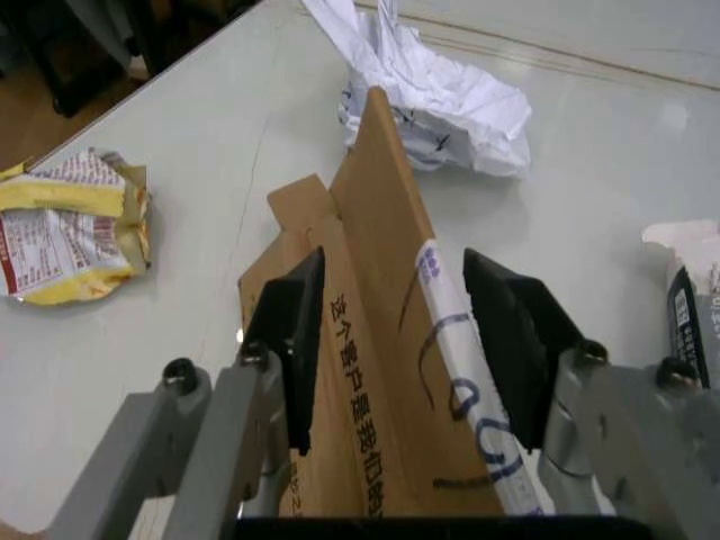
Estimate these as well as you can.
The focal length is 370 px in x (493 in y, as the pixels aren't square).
Along the camera's optical axis, how much farther is pixel x=294, y=99 than pixel x=68, y=379? -> by 11.2 centimeters
Along the camera's optical axis, how much farther is pixel x=385, y=376 than pixel x=152, y=452? -> by 7.0 centimeters
Along the camera's optical axis, how much farther is pixel x=629, y=57 than pixel x=293, y=358? -> by 22.2 centimeters
Along the camera's optical axis, how much farther is the torn cardboard located at x=377, y=371 than pixel x=477, y=437? -> by 5.2 centimeters
Measure the torn cardboard located at x=377, y=371 to pixel x=294, y=99, straight line. -> It comes to 20.9 centimeters.
What's the length of the vector from pixel x=152, y=452 to pixel x=477, y=437? -> roughly 7.5 centimeters
